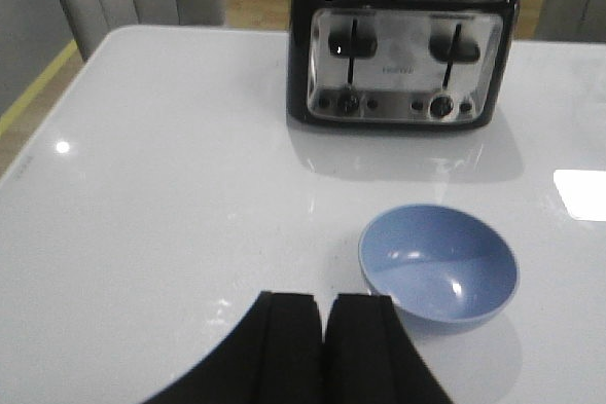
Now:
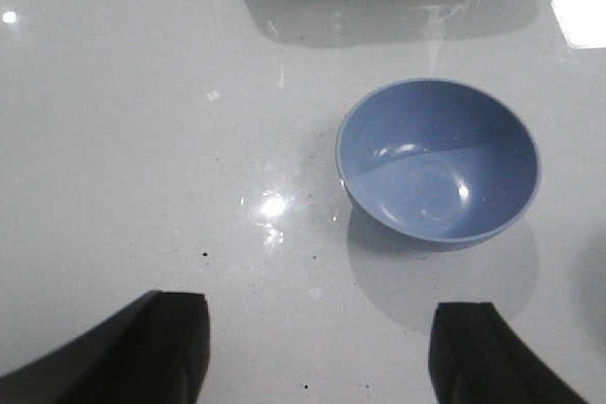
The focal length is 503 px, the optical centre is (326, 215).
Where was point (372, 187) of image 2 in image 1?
[384, 285]
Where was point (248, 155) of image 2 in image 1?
[285, 251]
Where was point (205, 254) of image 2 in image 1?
hidden
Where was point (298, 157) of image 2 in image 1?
[325, 257]
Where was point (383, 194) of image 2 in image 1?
[392, 291]
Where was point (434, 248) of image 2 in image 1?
[432, 329]
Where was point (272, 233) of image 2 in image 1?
hidden
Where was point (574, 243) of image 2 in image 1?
[551, 345]
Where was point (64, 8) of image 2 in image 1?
[154, 135]
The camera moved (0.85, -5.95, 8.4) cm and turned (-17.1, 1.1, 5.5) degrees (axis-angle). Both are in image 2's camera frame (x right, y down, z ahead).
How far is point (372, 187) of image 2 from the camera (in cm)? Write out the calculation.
Same point in image 1: (384, 285)
Lens distortion: small
Corrected for the turn = (384, 285) rotated by (17.1, -1.1, -5.5) degrees = (374, 128)
Shift in y = 128 - 187 = -59 px
Pixels from centre = 128 - 215 = -87 px
Depth = (focal length * move down - pixels from centre * move ahead) / shift = (503 * (-5.95) - (-87) * 8.4) / (-59) = (-2992.85 - (-730.8)) / (-59) = -2262.05 / (-59) = 38.3 cm
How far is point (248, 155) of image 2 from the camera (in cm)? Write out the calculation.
Same point in image 1: (285, 251)
Lens distortion: small
Corrected for the turn = (285, 251) rotated by (17.1, -1.1, -5.5) degrees = (271, 103)
Shift in y = 103 - 155 = -52 px
Pixels from centre = 103 - 215 = -112 px
Depth = (focal length * move down - pixels from centre * move ahead) / shift = (503 * (-5.95) - (-112) * 8.4) / (-52) = (-2992.85 - (-940.8)) / (-52) = -2052.05 / (-52) = 39.5 cm
